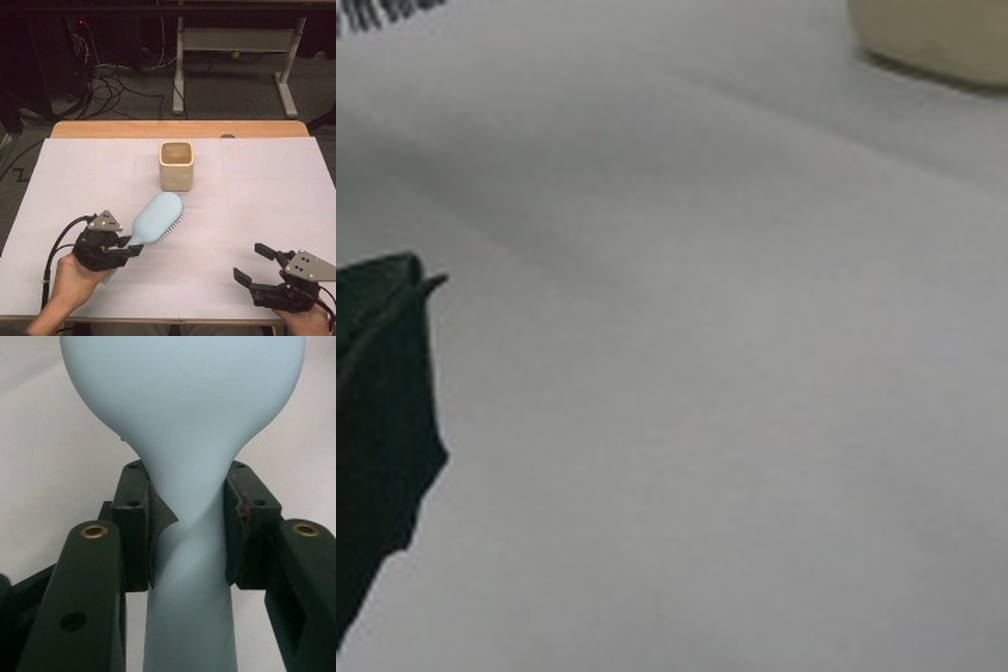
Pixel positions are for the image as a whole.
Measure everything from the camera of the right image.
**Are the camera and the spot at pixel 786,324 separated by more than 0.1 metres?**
Yes.

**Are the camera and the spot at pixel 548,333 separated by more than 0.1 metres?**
Yes.

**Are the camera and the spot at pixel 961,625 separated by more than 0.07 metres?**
Yes.

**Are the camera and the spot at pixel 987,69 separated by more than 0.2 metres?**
Yes.

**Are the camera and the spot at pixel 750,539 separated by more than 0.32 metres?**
No.

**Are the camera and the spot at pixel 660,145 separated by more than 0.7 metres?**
No.

